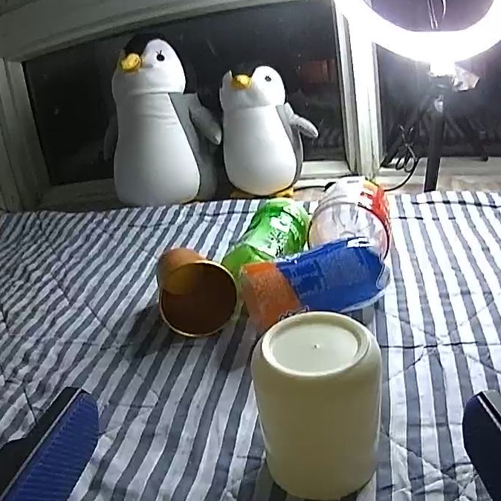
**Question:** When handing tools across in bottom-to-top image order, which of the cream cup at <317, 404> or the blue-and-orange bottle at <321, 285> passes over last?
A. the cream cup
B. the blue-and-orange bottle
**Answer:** B

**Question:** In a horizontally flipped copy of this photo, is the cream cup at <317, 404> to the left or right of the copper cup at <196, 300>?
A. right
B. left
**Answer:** B

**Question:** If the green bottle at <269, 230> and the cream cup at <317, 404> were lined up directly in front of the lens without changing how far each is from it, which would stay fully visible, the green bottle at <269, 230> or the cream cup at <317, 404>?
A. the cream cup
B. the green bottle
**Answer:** A

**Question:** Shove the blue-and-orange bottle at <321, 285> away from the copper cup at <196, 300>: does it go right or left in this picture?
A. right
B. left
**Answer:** A

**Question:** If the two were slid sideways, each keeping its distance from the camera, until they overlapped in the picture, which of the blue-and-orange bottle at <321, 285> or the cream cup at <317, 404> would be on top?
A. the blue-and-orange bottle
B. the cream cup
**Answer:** B

